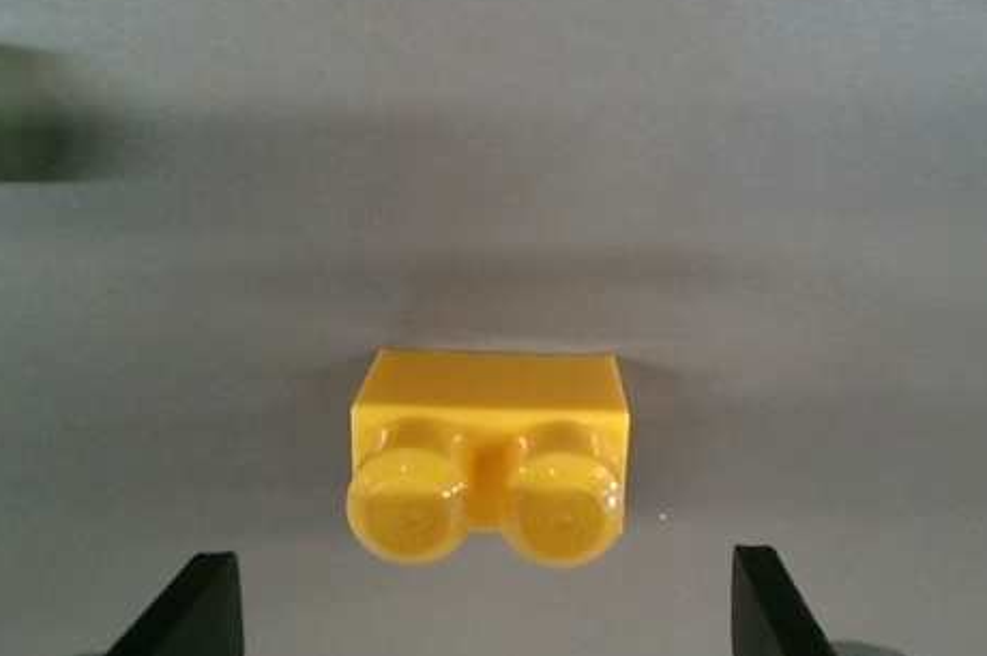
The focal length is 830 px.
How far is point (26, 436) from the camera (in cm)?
22.2
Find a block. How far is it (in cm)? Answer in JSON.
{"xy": [505, 444], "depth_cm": 19.2}
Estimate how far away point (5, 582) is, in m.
0.232
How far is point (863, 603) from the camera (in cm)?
24.1
